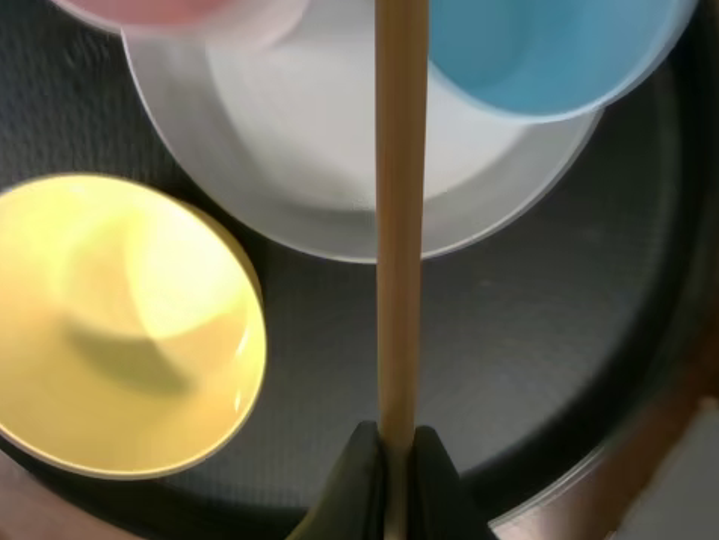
The distance from the camera to the spot at (346, 138) is 21.4 cm.
The distance from the camera to the spot at (212, 465) is 26.1 cm.
The distance from the camera to the spot at (472, 50) is 19.7 cm.
